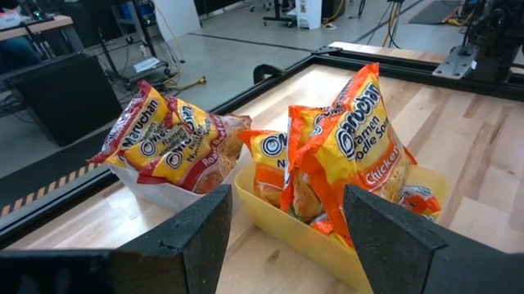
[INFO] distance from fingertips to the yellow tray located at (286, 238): 18.2 centimetres
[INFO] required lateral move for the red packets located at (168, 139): Left
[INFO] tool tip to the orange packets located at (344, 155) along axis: 7.1 centimetres
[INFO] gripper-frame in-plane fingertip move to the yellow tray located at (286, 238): Right 1.3 centimetres; down 12.5 centimetres
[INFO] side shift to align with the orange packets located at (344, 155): Right 4.4 centimetres
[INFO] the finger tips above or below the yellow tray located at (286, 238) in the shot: Above
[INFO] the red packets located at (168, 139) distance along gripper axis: 23.1 centimetres
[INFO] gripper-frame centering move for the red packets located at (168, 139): Left 13.6 centimetres; down 4.9 centimetres
